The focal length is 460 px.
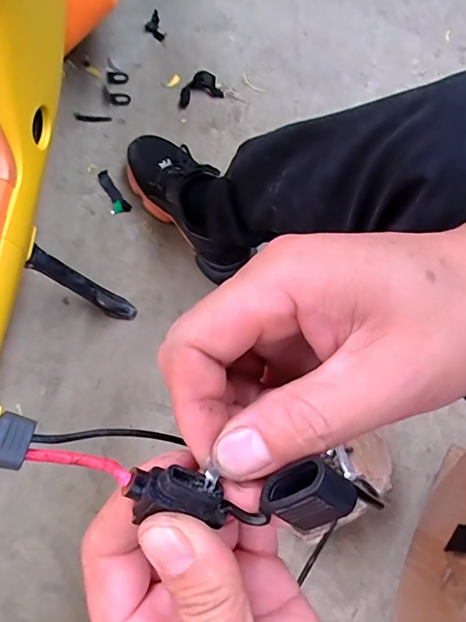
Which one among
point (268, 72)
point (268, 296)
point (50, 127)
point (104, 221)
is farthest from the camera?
point (268, 72)

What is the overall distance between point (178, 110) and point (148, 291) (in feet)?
1.108

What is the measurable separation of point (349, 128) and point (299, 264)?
11.10 inches

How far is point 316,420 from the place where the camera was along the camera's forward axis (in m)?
0.133

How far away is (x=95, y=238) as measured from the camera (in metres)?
0.718

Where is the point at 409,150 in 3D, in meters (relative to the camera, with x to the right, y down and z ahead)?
(0.118, -0.107, 0.306)

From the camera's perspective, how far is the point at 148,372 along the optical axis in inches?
25.50

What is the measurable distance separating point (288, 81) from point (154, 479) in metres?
0.825

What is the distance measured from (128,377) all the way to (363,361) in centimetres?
55.3

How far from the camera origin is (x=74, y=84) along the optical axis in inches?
32.00

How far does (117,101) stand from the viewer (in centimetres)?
78.8

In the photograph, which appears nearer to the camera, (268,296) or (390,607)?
(268,296)

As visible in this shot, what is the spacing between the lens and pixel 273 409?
138 millimetres

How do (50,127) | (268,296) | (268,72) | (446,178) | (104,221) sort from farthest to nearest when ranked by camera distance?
(268,72) > (104,221) > (50,127) > (446,178) > (268,296)

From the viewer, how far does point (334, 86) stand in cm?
82.3

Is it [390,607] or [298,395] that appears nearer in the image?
[298,395]

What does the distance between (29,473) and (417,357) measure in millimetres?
601

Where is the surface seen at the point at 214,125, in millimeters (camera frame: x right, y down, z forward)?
(-32, -318, 783)

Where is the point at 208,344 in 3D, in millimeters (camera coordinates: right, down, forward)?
(-8, 10, 142)

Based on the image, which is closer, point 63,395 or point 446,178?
point 446,178

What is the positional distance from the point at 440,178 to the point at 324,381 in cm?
21.2

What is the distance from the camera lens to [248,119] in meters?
0.791

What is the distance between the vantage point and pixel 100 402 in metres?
0.639
